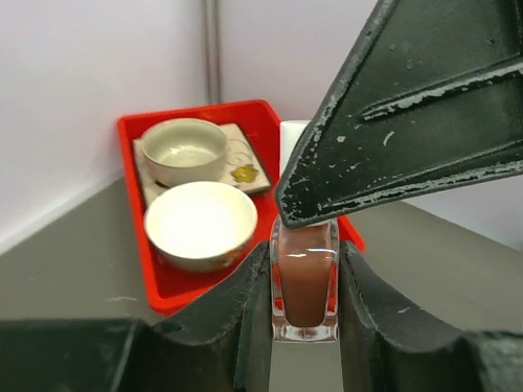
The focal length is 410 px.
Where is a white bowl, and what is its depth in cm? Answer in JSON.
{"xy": [201, 223], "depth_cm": 59.7}
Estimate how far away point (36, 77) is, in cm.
58.2
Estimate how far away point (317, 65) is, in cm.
76.8
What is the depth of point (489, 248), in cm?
70.3
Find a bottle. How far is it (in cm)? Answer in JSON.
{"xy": [303, 254], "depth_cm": 11.5}
